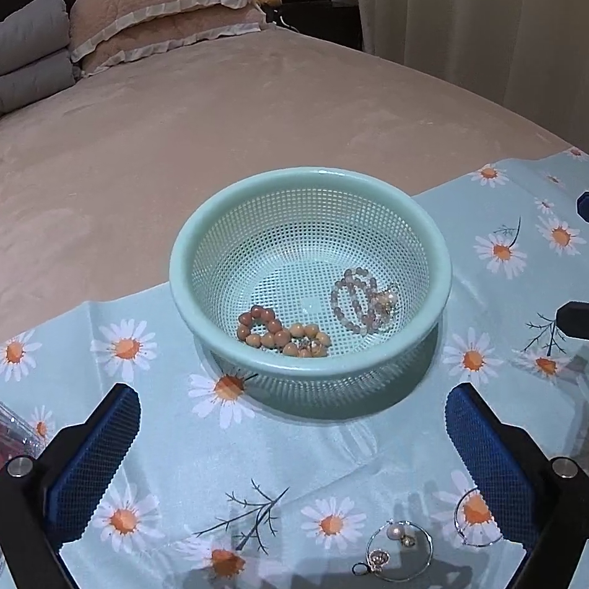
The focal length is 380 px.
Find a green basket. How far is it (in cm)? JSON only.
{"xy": [276, 238], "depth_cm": 37.5}
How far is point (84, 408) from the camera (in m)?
0.262
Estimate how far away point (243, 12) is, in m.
1.083
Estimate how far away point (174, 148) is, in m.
0.539
